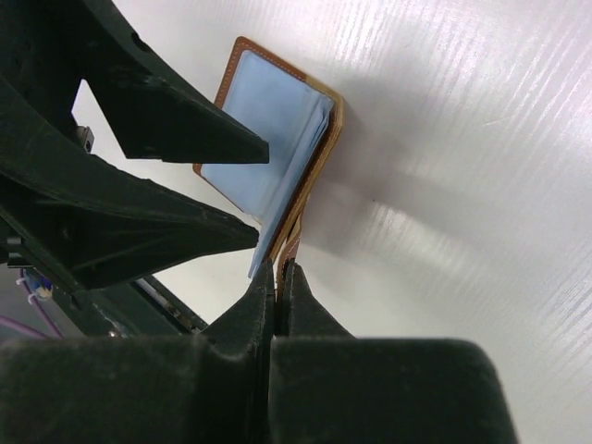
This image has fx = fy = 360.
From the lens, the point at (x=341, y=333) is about 8.0 centimeters away.
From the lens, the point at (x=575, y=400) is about 17.7 centimeters away.
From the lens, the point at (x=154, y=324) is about 36.6 centimeters away.
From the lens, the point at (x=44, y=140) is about 10.1 centimeters away.
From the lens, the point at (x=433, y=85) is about 18.2 centimeters away.
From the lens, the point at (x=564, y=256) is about 16.7 centimeters away.
